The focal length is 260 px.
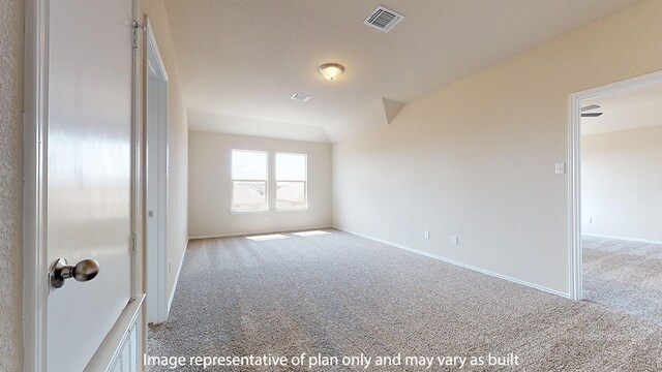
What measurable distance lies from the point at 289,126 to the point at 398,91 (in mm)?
2804

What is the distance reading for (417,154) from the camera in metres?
4.48

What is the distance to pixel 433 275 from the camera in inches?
131

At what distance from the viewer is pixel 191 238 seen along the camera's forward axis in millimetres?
5633

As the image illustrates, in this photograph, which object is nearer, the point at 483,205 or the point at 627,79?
the point at 627,79

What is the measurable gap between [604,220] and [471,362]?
680 cm

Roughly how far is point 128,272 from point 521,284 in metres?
3.64

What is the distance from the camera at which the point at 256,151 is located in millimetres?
6355

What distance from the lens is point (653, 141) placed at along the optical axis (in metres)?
5.27

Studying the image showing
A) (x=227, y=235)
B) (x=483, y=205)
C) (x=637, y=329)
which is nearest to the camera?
(x=637, y=329)

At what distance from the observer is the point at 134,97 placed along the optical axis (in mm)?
1201

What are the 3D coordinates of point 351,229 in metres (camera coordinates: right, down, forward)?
(0.49, 1.06, 6.35)

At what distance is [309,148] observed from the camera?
6.95m

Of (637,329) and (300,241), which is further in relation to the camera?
(300,241)

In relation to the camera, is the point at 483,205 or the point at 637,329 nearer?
the point at 637,329

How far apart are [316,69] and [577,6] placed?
2601 millimetres

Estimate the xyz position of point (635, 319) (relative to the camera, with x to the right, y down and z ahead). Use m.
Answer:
(2.53, 1.11, 2.20)

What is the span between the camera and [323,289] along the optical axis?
2.87 m

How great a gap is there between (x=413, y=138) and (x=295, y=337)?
12.0 ft

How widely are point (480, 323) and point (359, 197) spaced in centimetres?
406

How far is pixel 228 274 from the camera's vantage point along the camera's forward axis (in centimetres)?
336

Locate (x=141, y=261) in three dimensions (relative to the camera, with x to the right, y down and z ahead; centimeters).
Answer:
(-101, 40, 140)

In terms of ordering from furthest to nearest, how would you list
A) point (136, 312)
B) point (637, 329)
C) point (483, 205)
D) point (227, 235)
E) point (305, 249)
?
point (227, 235) > point (305, 249) > point (483, 205) > point (637, 329) > point (136, 312)
